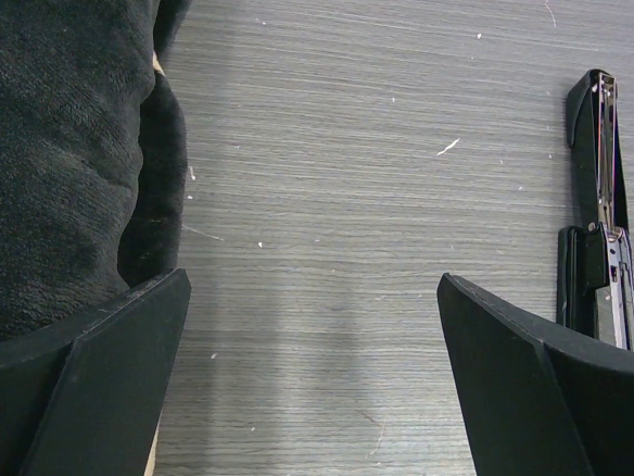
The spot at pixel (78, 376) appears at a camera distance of 8.1 cm.
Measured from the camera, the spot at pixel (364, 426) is 24.2 cm away.
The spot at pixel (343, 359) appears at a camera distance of 25.3 cm.
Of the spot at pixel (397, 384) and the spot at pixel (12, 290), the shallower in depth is the spot at pixel (12, 290).
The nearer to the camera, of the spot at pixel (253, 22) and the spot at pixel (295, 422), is the spot at pixel (295, 422).
